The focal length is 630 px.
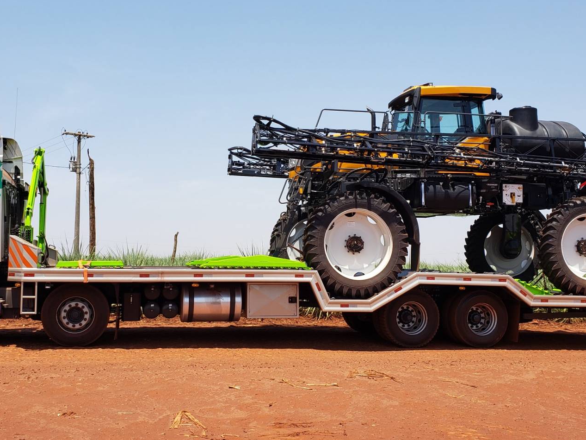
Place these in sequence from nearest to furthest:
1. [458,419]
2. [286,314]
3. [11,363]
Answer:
[458,419] → [11,363] → [286,314]

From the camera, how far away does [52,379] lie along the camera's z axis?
7.73 meters

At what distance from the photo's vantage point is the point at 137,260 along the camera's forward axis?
17.2 metres

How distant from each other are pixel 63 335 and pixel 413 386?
18.6 feet

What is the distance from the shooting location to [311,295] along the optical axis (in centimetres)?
1096

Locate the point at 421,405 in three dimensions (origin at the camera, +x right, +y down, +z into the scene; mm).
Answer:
(1433, 2075, 7114)

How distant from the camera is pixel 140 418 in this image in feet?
20.5

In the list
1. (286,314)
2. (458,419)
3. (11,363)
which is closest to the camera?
(458,419)

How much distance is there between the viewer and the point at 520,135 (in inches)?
480

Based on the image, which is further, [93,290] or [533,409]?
[93,290]

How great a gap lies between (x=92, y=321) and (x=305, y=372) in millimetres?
3782

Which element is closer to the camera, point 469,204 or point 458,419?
point 458,419

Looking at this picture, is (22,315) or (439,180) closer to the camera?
(22,315)

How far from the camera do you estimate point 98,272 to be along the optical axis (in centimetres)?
995

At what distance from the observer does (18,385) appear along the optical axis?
7.37m

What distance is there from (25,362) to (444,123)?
8276 mm

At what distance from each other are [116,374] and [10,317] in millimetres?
2983

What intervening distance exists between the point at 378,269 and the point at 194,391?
15.2 ft

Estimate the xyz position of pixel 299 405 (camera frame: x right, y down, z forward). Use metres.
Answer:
(0.07, 2.02, 6.90)

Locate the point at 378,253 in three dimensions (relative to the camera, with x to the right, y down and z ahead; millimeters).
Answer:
(1489, 587, 11111)

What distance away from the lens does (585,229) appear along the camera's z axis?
39.3ft

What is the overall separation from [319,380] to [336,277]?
9.25ft

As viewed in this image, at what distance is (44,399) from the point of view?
22.3 feet
